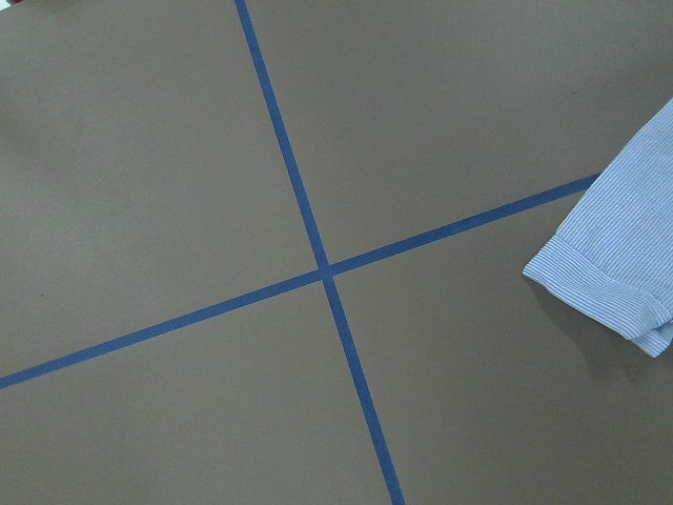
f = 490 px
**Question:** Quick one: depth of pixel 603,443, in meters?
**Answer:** 0.374 m

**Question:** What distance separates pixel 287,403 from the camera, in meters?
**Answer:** 0.413 m

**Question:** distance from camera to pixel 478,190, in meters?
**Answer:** 0.422 m

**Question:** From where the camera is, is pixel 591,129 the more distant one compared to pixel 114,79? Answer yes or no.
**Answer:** no

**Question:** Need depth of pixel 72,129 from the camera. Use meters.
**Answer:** 0.490 m

